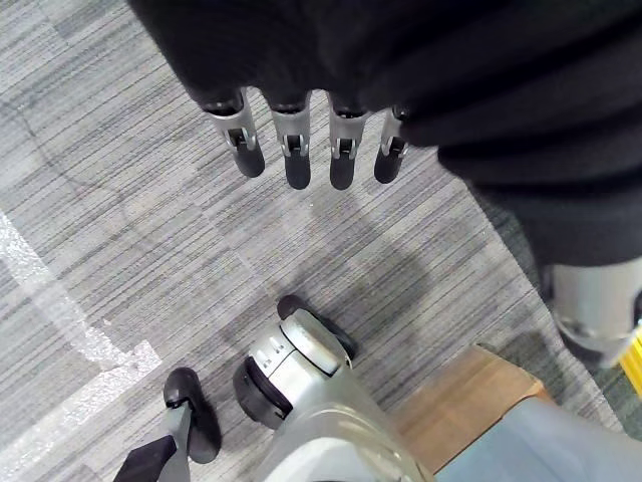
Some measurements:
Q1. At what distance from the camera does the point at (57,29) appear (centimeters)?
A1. Roughly 57.0 cm from the viewpoint.

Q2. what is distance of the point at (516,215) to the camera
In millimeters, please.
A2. Roughly 66 mm from the viewpoint.

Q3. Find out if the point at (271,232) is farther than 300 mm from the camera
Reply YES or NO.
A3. YES

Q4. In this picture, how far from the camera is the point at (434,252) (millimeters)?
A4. Estimated at 624 mm.

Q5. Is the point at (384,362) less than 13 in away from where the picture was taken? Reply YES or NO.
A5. NO

